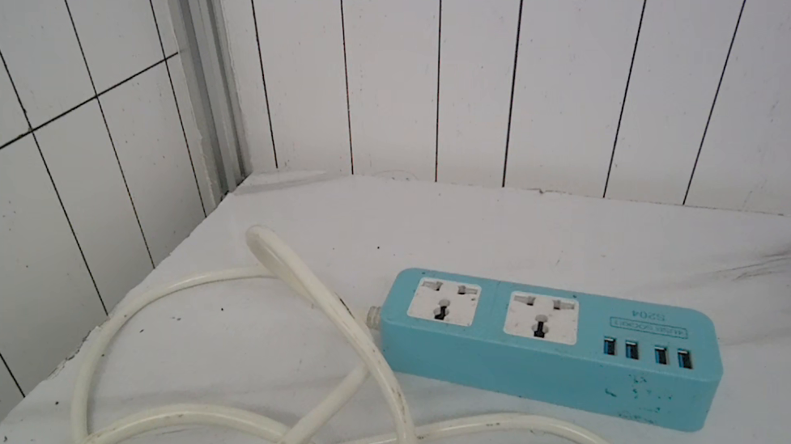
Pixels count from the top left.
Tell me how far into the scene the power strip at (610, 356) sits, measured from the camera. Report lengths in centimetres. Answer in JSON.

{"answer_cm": 24.4}

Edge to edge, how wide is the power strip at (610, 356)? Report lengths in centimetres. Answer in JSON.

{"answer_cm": 5.4}

